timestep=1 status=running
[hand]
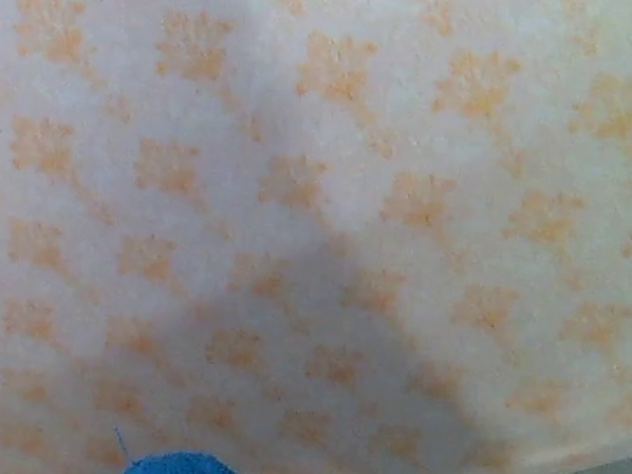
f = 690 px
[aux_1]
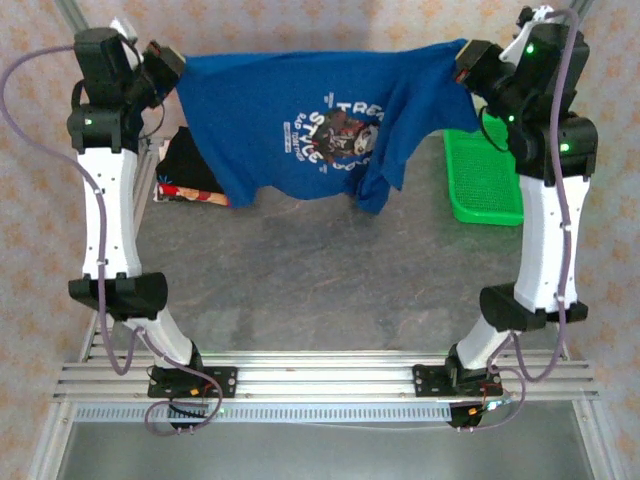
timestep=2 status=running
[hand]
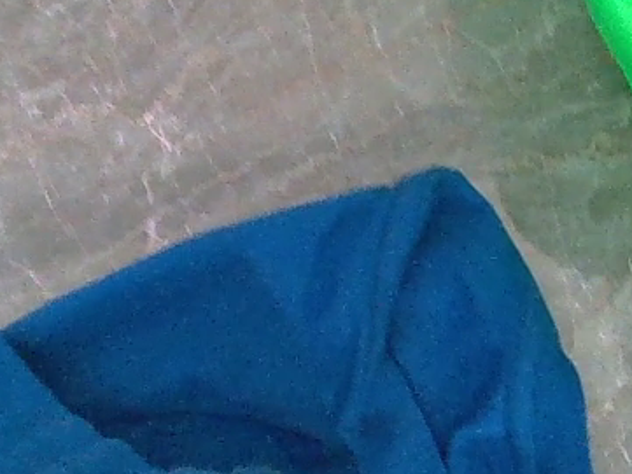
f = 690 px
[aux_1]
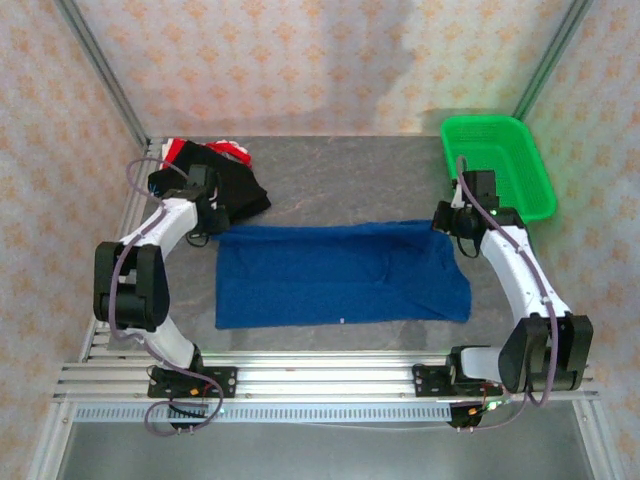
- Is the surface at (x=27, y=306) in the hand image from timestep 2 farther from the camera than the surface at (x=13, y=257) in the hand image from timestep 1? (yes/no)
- No
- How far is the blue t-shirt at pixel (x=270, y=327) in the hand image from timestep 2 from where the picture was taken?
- 24.4 centimeters
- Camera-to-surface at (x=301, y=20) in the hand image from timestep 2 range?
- 27.1 centimeters
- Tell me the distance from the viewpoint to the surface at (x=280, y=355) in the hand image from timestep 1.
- 62.2 centimeters
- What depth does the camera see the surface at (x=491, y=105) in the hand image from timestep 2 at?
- 25.4 centimeters
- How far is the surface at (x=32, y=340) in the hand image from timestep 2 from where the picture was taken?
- 24.9 centimeters
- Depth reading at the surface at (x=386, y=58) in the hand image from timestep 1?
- 45.4 centimeters
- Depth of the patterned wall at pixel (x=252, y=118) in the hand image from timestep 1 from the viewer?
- 48.1 centimeters
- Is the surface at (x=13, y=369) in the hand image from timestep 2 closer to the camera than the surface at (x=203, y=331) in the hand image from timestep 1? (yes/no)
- Yes
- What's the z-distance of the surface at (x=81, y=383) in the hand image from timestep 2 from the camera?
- 25.0 centimeters
